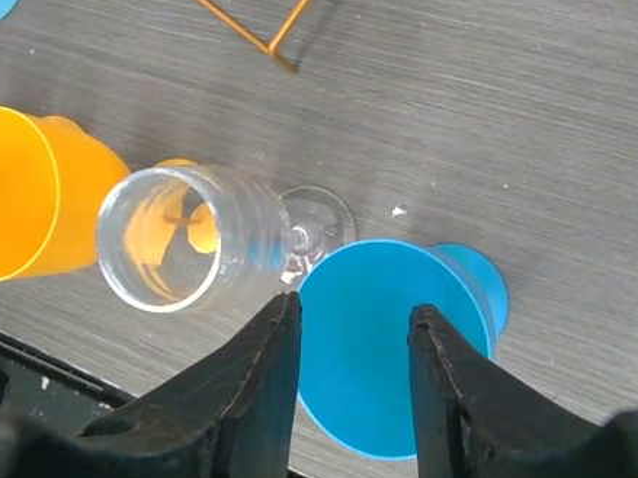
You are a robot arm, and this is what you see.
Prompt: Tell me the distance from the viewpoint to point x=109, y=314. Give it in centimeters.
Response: That's 47.7 centimeters.

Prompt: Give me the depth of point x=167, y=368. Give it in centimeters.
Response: 46.1 centimeters or so.

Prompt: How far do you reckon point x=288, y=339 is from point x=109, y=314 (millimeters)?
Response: Looks like 386 millimeters.

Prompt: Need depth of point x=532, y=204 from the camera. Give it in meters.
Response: It's roughly 0.377 meters from the lens.

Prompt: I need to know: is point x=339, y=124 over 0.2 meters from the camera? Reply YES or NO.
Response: YES

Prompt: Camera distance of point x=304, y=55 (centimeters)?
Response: It's 42.7 centimeters away.

